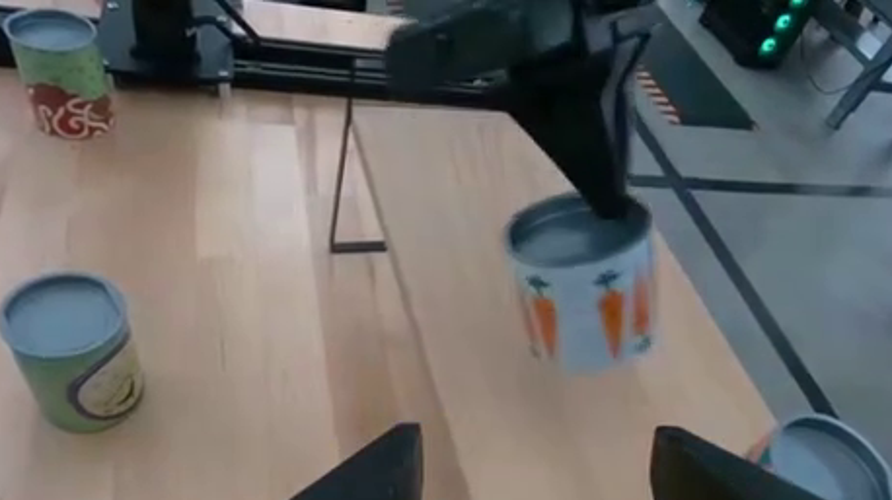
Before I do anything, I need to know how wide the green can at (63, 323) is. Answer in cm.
Measured across, the green can at (63, 323) comes to 6.3 cm.
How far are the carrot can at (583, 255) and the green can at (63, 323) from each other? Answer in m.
In the real scene, the carrot can at (583, 255) and the green can at (63, 323) are separated by 0.299 m, point to point.
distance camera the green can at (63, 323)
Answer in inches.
The green can at (63, 323) lies at roughly 14.2 in from the camera.
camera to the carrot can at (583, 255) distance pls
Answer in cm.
Measured from the camera, the carrot can at (583, 255) is 27.8 cm away.
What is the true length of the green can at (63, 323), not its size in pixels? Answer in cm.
The estimate for the length of the green can at (63, 323) is 10.0 cm.
